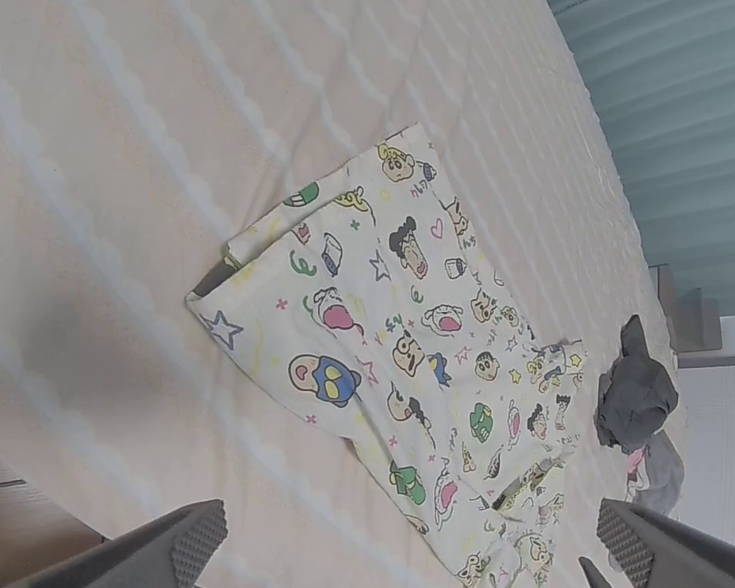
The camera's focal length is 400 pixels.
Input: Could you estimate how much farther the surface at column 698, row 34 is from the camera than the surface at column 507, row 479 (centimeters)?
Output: About 46.9 cm
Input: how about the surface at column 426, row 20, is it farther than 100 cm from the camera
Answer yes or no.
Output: No
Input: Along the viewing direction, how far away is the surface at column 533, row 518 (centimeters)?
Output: About 51.1 cm
